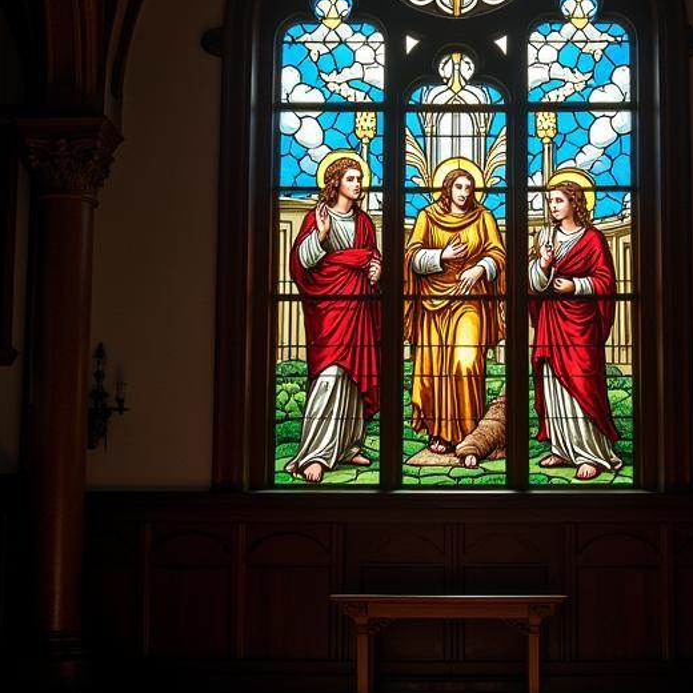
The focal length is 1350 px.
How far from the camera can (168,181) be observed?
11155mm

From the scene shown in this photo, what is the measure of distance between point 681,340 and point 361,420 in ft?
8.56

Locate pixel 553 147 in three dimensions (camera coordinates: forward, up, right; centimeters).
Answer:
(1117, 164, 171)

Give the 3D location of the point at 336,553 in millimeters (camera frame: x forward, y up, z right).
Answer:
(10302, -1583, -76)

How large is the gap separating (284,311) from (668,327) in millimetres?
3084

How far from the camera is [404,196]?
11129 mm

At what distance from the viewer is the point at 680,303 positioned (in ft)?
34.8

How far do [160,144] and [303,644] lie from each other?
13.7 ft

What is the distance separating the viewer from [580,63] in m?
11.3

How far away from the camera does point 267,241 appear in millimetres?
11133

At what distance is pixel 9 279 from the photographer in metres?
10.8

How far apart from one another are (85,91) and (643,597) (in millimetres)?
5717

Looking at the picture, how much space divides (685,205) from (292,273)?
3214mm

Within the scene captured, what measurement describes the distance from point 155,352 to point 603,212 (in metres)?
3.79

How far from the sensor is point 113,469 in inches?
421

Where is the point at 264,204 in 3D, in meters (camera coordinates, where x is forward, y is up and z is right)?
(11.17, 1.15, -0.66)

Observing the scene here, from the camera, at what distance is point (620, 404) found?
10.7 meters

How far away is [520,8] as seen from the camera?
11.4m
